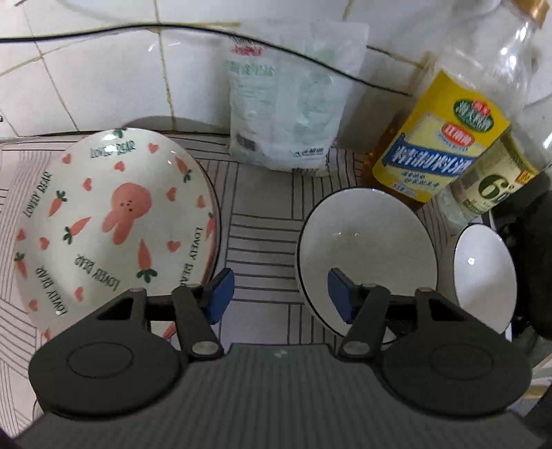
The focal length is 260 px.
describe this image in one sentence A black gripper reaches over a kitchen surface holding a plate with pink and green decorations, white round containers, a plastic bag and bottles against a white tiled wall.
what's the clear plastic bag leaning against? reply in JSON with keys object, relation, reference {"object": "clear plastic bag", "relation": "leaning against", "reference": "tiled wall"}
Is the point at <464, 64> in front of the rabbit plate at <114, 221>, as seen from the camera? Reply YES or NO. YES
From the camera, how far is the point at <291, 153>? The depth is 21.5 centimetres.
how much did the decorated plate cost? Can't tell from the photo.
